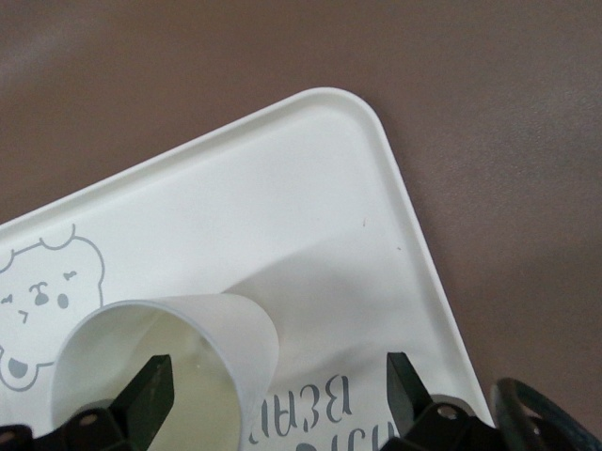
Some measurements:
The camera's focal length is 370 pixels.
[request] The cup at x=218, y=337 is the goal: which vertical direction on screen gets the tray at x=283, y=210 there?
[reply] down
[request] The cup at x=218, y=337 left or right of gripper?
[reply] left
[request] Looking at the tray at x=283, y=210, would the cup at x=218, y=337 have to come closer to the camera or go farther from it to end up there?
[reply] farther
